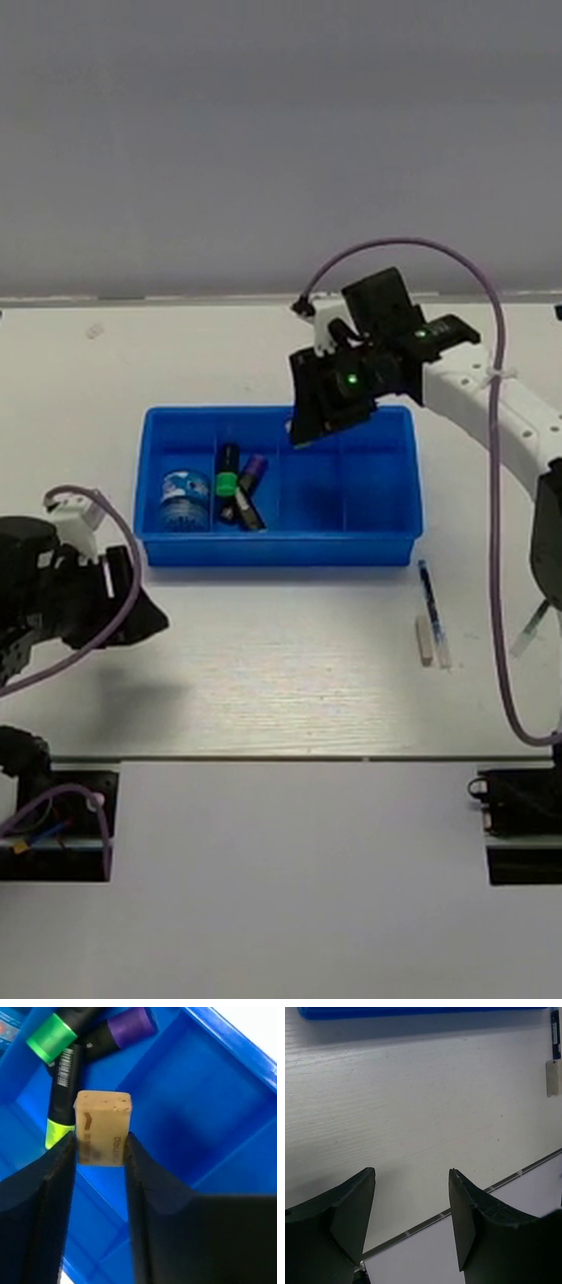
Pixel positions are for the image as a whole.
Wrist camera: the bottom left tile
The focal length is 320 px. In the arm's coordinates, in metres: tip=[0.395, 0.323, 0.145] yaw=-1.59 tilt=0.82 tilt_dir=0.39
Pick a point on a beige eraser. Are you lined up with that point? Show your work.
Beige eraser: pixel (103, 1126)
Where the gripper would land, going straight down: (100, 1137)
Error right in the image ≈ 0.007 m
Error up in the image ≈ 0.008 m
Image right, in the arm's axes = (cos(yaw), sin(yaw)) = (cos(-1.59), sin(-1.59)) = (-0.019, -1.000)
Image up, in the arm's axes = (-sin(yaw), cos(yaw)) = (1.000, -0.019)
Move = error right × image right + error up × image up = 0.007 × (-0.019, -1.000) + 0.008 × (1.000, -0.019) = (0.008, -0.007) m
New position = tip + move = (0.395, 0.323) + (0.008, -0.007) = (0.403, 0.316) m
Distance to move = √(0.008² + (-0.007)²) = 0.011 m
Lined up (within 0.02 m)? 0.011 < 0.02, so yes
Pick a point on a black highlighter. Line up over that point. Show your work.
Black highlighter: pixel (67, 1069)
Where the gripper would land, going straight down: (100, 1137)
Error right in the image ≈ -0.077 m
Error up in the image ≈ 0.027 m
Image right, in the arm's axes = (cos(yaw), sin(yaw)) = (cos(-1.59), sin(-1.59)) = (-0.019, -1.000)
Image up, in the arm's axes = (-sin(yaw), cos(yaw)) = (1.000, -0.019)
Move = error right × image right + error up × image up = -0.077 × (-0.019, -1.000) + 0.027 × (1.000, -0.019) = (0.028, 0.076) m
New position = tip + move = (0.395, 0.323) + (0.028, 0.076) = (0.423, 0.399) m
Distance to move = √(0.028² + 0.076²) = 0.081 m
Lined up before moving (within 0.02 m)? 0.081 ≥ 0.02, so no
